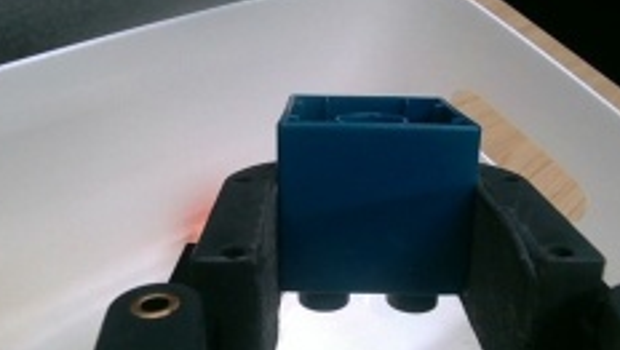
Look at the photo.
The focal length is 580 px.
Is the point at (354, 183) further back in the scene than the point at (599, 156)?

Nope.

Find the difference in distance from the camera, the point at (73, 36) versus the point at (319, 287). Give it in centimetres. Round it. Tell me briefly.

130 centimetres farther.

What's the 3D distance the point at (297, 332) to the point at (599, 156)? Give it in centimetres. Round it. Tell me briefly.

Roughly 17 centimetres in a straight line.

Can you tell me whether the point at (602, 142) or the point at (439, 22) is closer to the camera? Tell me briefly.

It's the point at (602, 142).

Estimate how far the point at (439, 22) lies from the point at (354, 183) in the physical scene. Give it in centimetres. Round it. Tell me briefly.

19 centimetres or so.

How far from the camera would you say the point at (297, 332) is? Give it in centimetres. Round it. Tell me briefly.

I'd say 30 centimetres.

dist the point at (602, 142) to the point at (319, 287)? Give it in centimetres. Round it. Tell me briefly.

They're about 17 centimetres apart.

